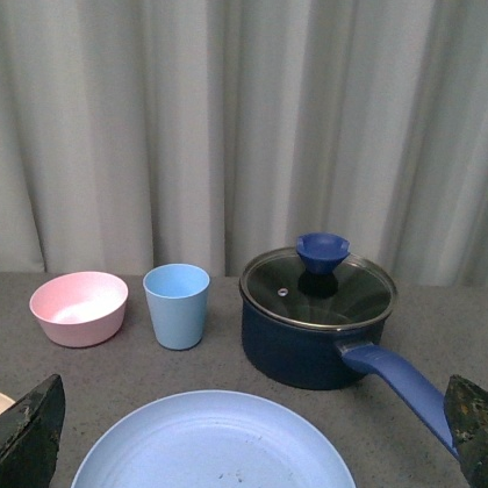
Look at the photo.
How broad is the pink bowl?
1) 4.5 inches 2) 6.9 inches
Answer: 1
